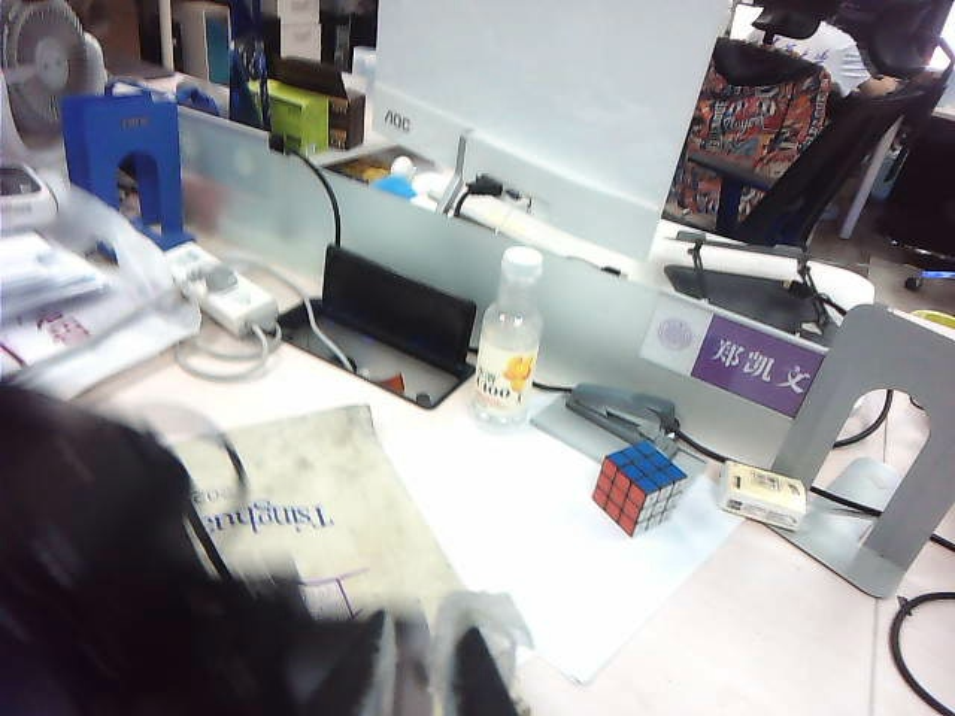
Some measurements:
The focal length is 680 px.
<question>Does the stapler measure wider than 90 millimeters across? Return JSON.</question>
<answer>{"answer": false}</answer>
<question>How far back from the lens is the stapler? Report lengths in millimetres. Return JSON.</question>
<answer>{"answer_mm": 767}</answer>
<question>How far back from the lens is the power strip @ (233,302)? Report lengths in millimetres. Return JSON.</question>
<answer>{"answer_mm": 829}</answer>
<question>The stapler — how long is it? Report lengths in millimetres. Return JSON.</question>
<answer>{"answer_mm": 127}</answer>
